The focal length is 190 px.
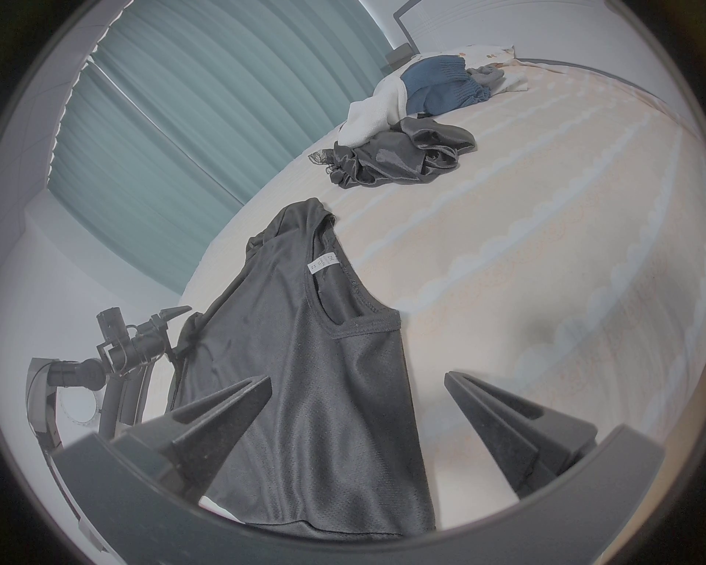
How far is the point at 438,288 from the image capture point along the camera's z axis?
12.7cm

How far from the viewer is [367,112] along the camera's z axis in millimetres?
250

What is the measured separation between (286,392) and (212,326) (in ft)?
0.930

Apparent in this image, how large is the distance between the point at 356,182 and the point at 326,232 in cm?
10.6

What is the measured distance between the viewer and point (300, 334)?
17.0 cm

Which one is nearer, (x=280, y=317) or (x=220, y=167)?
(x=280, y=317)

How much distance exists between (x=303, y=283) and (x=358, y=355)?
12.5 cm

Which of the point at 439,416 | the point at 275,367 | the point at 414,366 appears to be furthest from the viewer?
the point at 275,367

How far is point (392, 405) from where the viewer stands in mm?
95

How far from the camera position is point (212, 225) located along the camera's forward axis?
1.516 m

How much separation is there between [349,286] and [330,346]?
0.056 meters

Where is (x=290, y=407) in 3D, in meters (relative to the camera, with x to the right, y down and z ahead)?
(-0.050, 0.101, 0.133)

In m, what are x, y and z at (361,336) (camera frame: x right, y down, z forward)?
(0.006, 0.035, 0.121)

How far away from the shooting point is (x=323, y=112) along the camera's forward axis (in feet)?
3.581

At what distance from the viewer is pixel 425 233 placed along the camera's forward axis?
15.9 cm

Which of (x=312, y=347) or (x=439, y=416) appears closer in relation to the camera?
(x=439, y=416)

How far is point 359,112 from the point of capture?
0.258 meters

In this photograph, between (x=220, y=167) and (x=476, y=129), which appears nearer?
(x=476, y=129)

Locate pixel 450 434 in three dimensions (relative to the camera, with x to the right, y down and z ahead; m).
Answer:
(0.052, 0.080, 0.077)

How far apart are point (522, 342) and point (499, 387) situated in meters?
0.027

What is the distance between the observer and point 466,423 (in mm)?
76

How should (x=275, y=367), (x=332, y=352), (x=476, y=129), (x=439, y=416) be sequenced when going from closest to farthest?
(x=439, y=416) < (x=332, y=352) < (x=275, y=367) < (x=476, y=129)

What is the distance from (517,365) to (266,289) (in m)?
0.280
